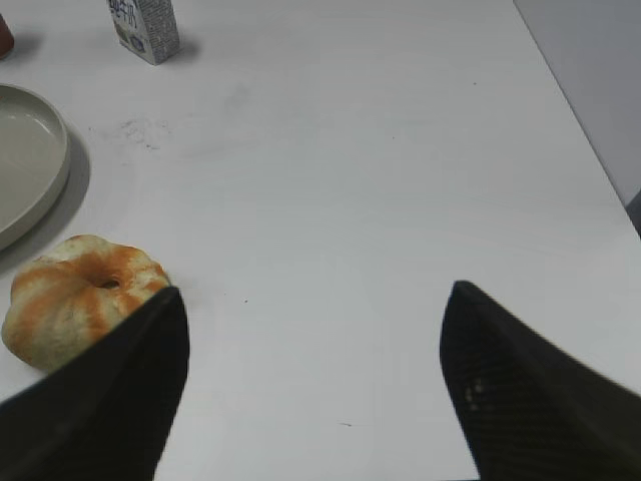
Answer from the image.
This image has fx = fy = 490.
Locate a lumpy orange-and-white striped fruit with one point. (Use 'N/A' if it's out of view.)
(83,295)
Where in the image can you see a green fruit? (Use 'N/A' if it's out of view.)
N/A
